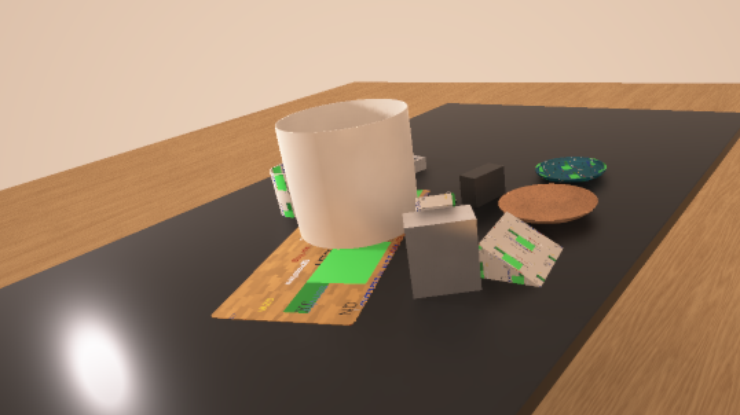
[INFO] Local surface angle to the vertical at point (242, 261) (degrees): 90
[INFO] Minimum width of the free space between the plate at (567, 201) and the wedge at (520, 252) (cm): 4.2
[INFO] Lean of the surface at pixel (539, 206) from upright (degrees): 89
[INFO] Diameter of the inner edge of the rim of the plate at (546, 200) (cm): 16.1
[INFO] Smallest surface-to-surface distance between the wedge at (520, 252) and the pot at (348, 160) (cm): 17.7
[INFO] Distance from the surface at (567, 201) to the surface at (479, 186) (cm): 15.8
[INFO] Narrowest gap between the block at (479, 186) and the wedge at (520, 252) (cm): 15.3
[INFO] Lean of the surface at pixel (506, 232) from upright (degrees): 58
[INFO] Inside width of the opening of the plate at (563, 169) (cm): 12.9
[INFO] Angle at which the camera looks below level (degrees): 21
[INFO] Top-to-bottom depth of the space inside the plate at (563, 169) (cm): 1.2
